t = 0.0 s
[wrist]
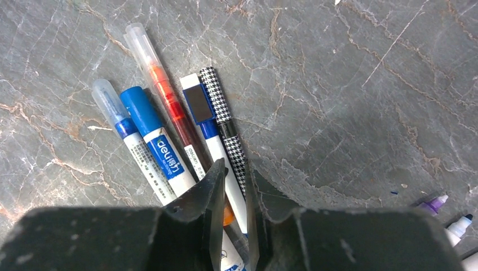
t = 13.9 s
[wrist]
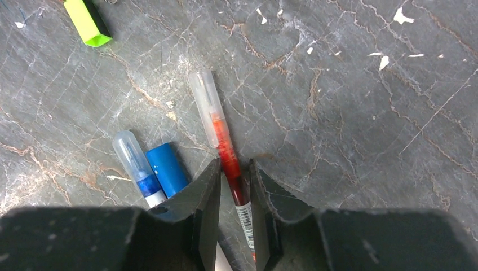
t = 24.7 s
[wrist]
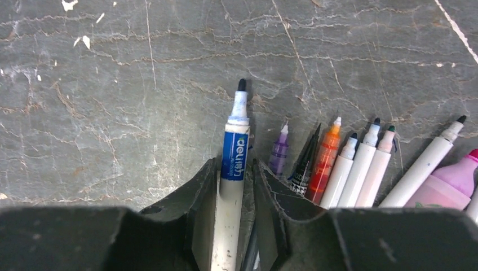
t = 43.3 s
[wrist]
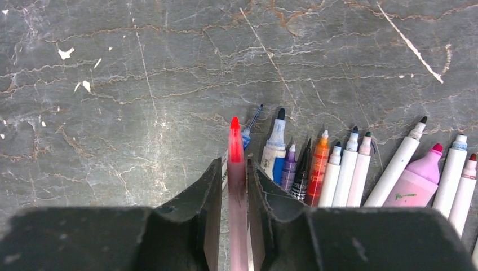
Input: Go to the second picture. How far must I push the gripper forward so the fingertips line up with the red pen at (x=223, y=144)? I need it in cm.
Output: Roughly 0.7 centimetres.
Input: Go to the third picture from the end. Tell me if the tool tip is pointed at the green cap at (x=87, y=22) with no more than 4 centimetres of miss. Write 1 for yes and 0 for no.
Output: 0
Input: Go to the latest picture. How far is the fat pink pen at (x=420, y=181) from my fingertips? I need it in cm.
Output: roughly 12.1 centimetres
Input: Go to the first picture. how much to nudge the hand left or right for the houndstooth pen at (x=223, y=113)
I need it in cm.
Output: It comes to 0.8 centimetres left.
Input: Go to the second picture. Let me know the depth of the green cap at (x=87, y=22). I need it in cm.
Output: Close to 13.5 centimetres.
